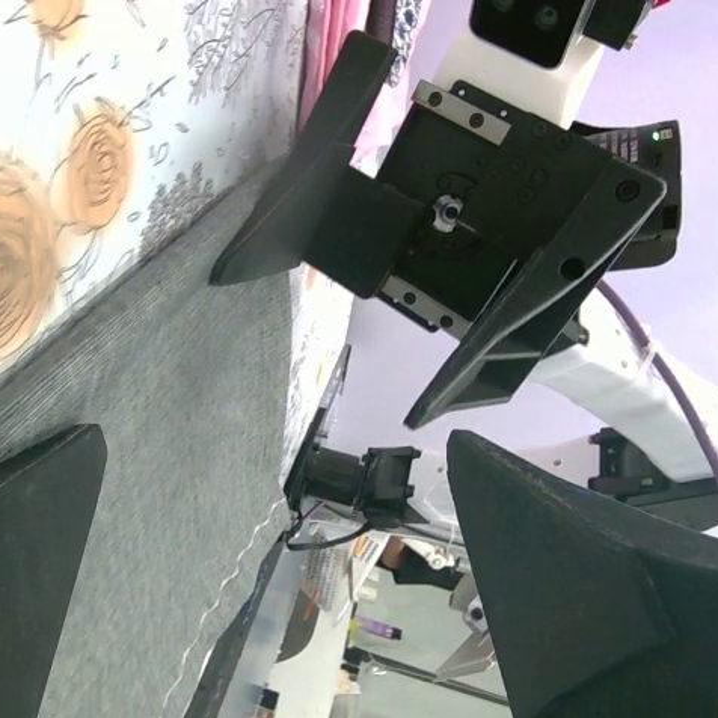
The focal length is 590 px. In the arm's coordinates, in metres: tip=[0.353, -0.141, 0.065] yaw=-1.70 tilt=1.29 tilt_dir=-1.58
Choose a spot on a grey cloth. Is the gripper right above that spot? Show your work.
Grey cloth: pixel (177, 362)
Where the gripper would land: (105, 400)
Gap right in the image ≈ 0.043 m
Gap up in the image ≈ -0.026 m, after correcting for the viewing angle (in raw pixels, the point is above the landing spot)
Image right, in the arm's axes = (cos(yaw), sin(yaw)) = (cos(-1.70), sin(-1.70)) = (-0.129, -0.992)
Image up, in the arm's axes = (-sin(yaw), cos(yaw)) = (0.992, -0.129)
Move = gap right × image right + gap up × image up = 0.043 × (-0.129, -0.992) + (-0.026) × (0.992, -0.129) = (-0.031, -0.039) m
New position = tip + move = (0.353, -0.141) + (-0.031, -0.039) = (0.322, -0.180) m
Length of the move = √((-0.031)² + (-0.039)²) = 0.050 m
Lined up (within 0.02 m)? 0.050 ≥ 0.02, so no
